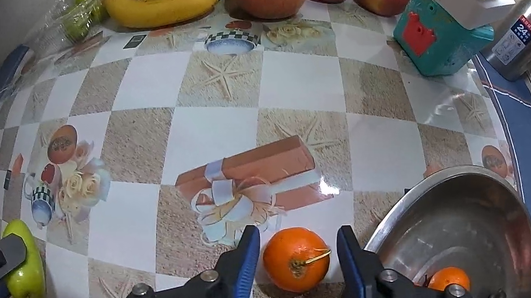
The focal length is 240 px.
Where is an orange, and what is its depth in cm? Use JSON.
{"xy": [297, 260], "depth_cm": 11.0}
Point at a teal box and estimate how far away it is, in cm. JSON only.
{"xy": [439, 36], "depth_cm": 15.8}
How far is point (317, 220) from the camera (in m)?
0.147
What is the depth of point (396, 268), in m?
0.142
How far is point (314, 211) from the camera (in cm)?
14.9
